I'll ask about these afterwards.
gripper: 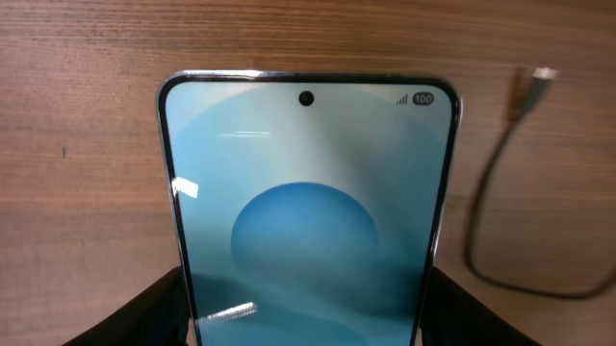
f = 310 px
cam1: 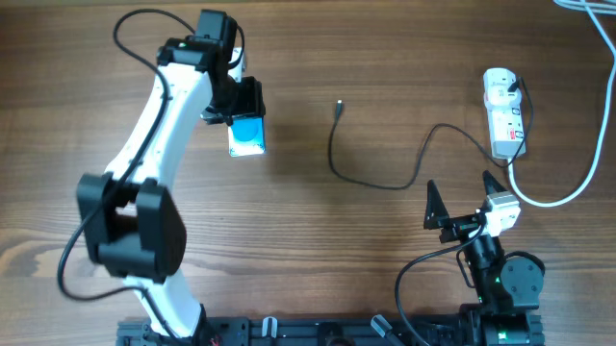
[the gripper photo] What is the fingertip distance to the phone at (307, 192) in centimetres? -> 3.4 cm
